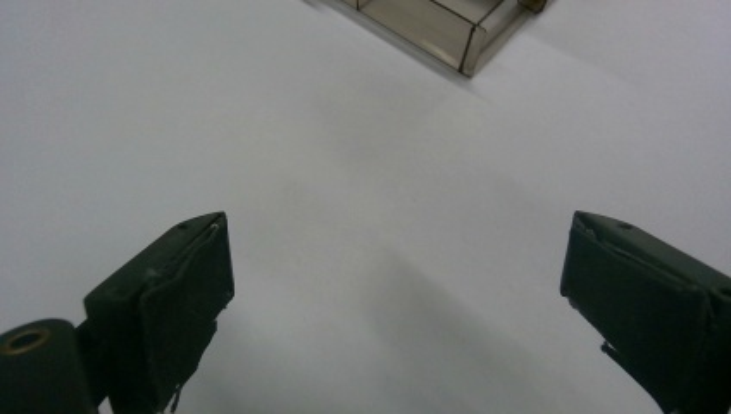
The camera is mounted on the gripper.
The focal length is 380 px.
How much distance separates the camera from the spot at 376,323? No need to be exact. Use a full sentence.
The distance from the camera to the spot at 376,323 is 142mm.
In three-dimensional space, how far apart are the spot at 376,323 and the spot at 561,57? No need to be exact. Use a full sentence.
The spot at 561,57 lies at a distance from the spot at 376,323 of about 174mm.
what depth is the spot at 650,376 at
No need to be exact. Use a full sentence.
From the lens, the spot at 650,376 is about 69mm away.
